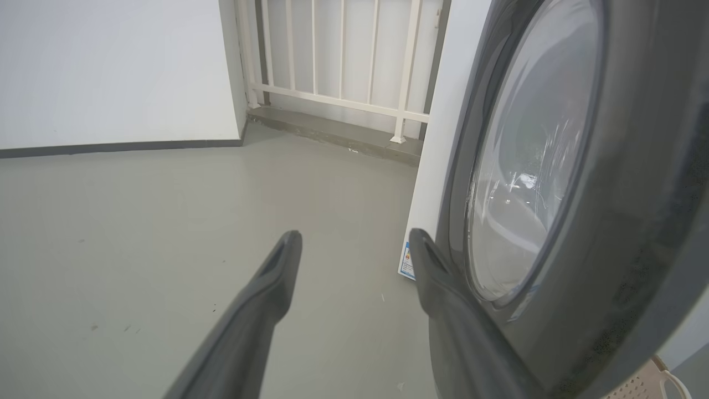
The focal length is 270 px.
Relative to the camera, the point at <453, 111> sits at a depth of 0.491 meters.
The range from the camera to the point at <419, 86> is 1.352 meters.
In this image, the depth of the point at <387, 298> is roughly 0.689 meters.
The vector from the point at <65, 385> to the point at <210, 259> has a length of 0.365 meters.
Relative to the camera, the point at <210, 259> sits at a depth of 0.752 meters.
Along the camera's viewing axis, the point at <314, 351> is 0.564 meters out.
